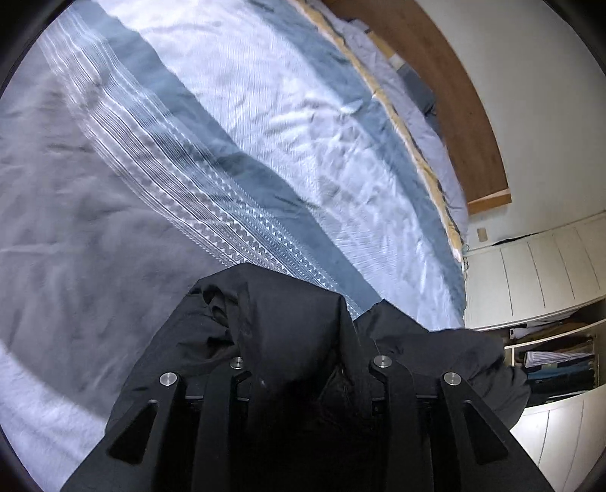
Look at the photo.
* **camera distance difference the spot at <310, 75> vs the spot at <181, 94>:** 19 centimetres.
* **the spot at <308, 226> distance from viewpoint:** 25 centimetres.
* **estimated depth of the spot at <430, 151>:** 96 centimetres.
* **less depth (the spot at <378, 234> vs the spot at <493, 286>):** The spot at <378, 234>.
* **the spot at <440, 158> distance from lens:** 100 centimetres.
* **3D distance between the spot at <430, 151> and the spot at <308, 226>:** 106 centimetres.
